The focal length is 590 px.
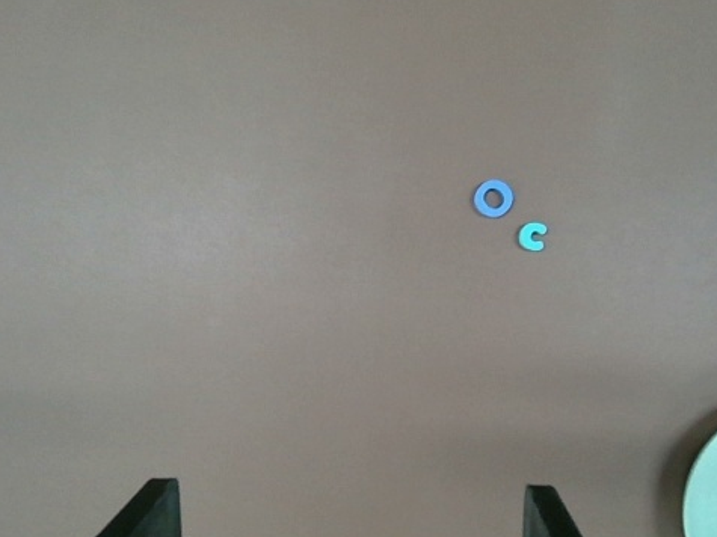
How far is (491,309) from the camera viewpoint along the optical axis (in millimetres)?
515

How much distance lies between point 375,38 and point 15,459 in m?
0.497

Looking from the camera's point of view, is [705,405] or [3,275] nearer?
[705,405]

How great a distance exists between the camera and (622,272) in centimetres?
51.0

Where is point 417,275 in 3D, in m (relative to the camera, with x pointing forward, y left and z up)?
(0.520, -0.053, -0.006)

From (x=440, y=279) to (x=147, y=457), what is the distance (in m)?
0.307

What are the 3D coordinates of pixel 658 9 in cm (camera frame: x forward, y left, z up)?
(51.7, -27.0, 23.2)

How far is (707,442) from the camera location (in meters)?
0.501

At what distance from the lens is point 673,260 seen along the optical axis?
50.8cm

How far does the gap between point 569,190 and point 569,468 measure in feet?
0.815

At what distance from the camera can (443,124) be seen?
52.3 cm

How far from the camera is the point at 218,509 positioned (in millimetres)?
522

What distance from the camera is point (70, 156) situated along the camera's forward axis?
540 mm

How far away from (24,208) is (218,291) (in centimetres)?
19.0

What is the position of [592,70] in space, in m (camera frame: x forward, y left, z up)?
(0.518, -0.210, 0.178)

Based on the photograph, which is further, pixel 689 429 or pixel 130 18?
pixel 130 18

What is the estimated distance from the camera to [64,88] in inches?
21.36

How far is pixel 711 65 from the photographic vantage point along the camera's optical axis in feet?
1.681

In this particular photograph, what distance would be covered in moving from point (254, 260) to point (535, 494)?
0.416 m

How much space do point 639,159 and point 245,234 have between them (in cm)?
35.9
